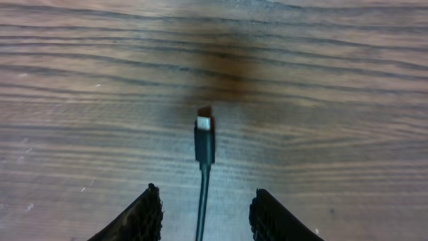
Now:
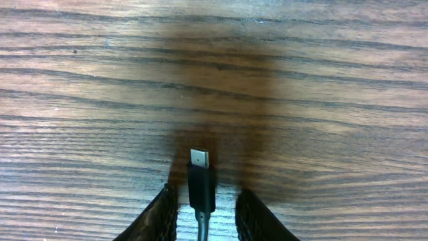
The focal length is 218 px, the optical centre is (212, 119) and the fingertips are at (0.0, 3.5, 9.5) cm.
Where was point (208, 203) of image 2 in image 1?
[211, 157]
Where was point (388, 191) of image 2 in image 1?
[344, 151]
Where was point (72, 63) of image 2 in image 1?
[112, 50]
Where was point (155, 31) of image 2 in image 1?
[175, 28]
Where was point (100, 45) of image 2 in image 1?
[134, 37]
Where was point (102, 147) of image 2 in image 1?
[132, 115]
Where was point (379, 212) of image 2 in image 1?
[338, 167]
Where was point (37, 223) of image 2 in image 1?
[77, 175]
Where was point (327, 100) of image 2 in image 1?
[300, 82]
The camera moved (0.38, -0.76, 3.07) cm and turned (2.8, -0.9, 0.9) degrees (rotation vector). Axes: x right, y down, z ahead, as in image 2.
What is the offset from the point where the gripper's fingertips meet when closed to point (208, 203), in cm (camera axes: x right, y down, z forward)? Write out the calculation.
In image 1: (211, 157)
Lens distortion: small
Without the rotation = (211, 157) rotated by (-2.8, 0.9, -0.9) degrees = (215, 168)
Disparity in y = 168 − 203 = -35 px
Pixels from centre = 168 − 119 = 49 px
Depth = (focal length × move down − pixels from centre × move ahead) / disparity = (218 × (-0.76) − 49 × 3.07) / (-35) = (-165.68 − 150.43) / (-35) = -316.11 / (-35) = 9.0 cm
Right of the camera = (x − centre x) × depth / focal length = (208 − 212) × 9.0 / 218 = -0.2 cm
Down from the camera = (y − centre y) × depth / focal length = (203 − 119) × 9.0 / 218 = 3.5 cm
From the fingertips = (right, down, depth) − fingertips = (-0.2, 3.5, 9.0) − (0.0, 3.5, 9.5) = (-0.2, 0.0, -0.5) cm
Between the fingers? yes
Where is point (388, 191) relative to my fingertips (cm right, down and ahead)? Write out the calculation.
In image 1: (344, 151)
Lens distortion: small
Without the rotation = (344, 151) rotated by (-2.8, 0.9, -0.9) degrees = (350, 160)
Disparity in x = 350 − 388 = -38 px
Pixels from centre = 350 − 212 = 138 px
Depth = (focal length × move right − pixels from centre × move ahead) / disparity = (218 × 0.38 − 138 × 3.07) / (-38) = (82.84 − 423.66) / (-38) = -340.82 / (-38) = 9.0 cm
Right of the camera ≈ 7.4 cm
Down from the camera ≈ 3.0 cm
From the fingertips = (right, down, depth) − fingertips = (7.4, 3.0, 9.0) − (0.0, 3.5, 9.5) = (7.4, -0.5, -0.5) cm
Between the fingers? no
